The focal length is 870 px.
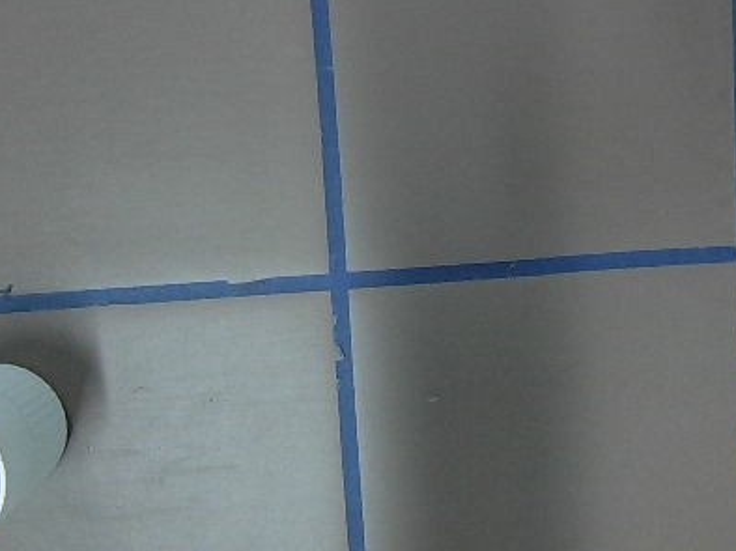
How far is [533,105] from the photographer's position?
0.492 metres

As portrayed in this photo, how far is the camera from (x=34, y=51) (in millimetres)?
489

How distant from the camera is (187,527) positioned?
0.514 m

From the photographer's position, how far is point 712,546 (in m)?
0.515

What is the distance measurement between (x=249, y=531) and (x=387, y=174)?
224 mm

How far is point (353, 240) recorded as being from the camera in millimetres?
499

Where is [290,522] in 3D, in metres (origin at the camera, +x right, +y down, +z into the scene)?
(-0.045, 0.145, 0.514)

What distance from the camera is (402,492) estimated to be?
51.2cm

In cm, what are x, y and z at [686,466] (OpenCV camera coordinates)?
(19.0, 11.4, 51.0)

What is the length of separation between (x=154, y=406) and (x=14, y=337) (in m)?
0.088

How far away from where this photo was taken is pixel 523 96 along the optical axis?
491 millimetres

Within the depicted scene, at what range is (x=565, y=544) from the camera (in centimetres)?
51.4

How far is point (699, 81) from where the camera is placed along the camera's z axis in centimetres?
49.0

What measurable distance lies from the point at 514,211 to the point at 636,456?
16.3 centimetres

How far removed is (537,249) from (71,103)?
276 mm

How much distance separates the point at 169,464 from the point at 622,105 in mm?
335

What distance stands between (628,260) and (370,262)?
150 millimetres

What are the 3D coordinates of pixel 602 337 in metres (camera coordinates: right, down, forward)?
(0.138, 0.036, 0.503)
